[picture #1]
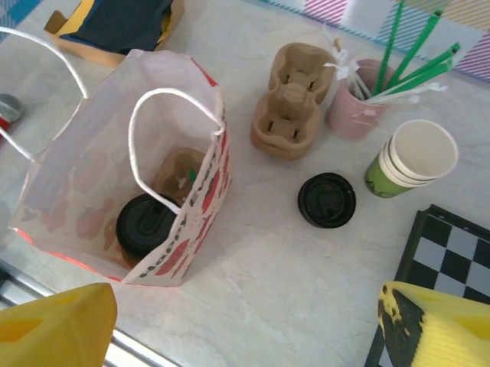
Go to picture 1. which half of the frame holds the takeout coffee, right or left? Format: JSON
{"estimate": "left"}
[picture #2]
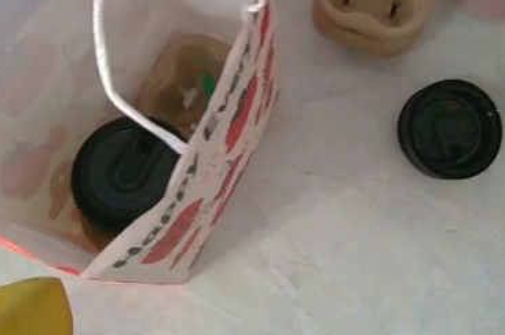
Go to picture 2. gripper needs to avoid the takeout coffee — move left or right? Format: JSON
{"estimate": "right"}
